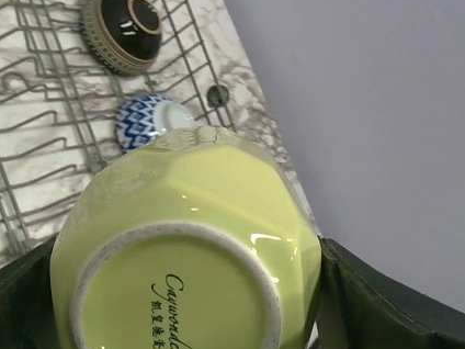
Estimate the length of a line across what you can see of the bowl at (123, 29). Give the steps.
Actual span ≈ 9.4 cm
Edges: (83, 32), (161, 32)
Apparent span = 161 − 83 = 78 px
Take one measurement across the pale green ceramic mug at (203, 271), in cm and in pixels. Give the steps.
Actual span ≈ 7.0 cm
Edges: (62, 345), (306, 218)
Apparent span = √((306 − 62)² + (345 − 218)²) = 275 px
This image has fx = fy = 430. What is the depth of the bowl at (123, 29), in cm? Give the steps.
Distance = focal length × actual span / apparent span = 430 × 9.4 / 78 = 51.8 cm
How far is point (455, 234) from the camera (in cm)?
72.2
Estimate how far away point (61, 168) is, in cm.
46.4
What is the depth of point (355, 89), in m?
0.76
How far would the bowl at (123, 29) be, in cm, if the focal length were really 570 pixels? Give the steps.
Distance = focal length × actual span / apparent span = 570 × 9.4 / 78 = 68.7 cm
